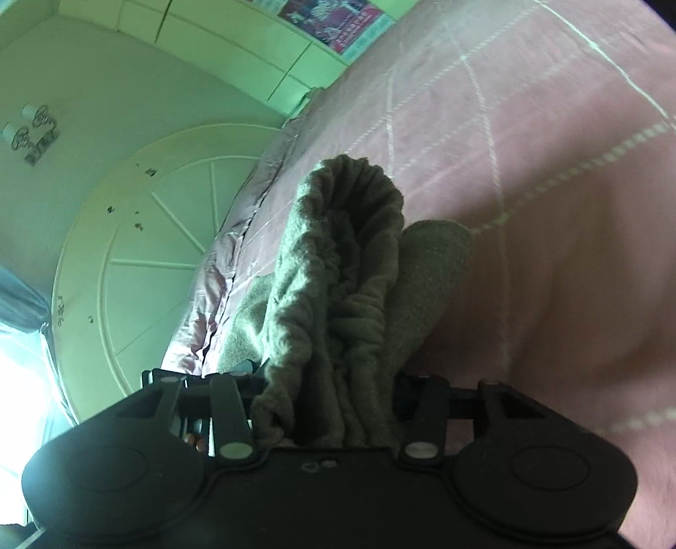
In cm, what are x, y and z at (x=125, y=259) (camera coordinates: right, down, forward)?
(-84.8, -12.2, 110.6)

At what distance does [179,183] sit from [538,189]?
1.497 meters

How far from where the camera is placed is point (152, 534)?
0.033 meters

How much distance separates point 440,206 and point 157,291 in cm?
120.7

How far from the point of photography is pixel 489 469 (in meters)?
0.049

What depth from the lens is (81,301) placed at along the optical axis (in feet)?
3.141

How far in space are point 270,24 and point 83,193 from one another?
1355mm

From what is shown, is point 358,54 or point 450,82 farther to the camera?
point 358,54

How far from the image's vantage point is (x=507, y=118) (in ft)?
0.746

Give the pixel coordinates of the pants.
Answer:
[338, 296]

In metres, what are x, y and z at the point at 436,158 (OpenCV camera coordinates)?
(0.111, -0.138, 0.303)

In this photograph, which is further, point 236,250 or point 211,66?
point 211,66

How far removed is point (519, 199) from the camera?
18.7 cm

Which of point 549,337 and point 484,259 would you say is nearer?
point 549,337

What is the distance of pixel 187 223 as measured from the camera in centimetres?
130.5

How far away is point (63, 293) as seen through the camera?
3.003ft

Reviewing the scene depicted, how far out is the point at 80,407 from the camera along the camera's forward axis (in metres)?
0.842
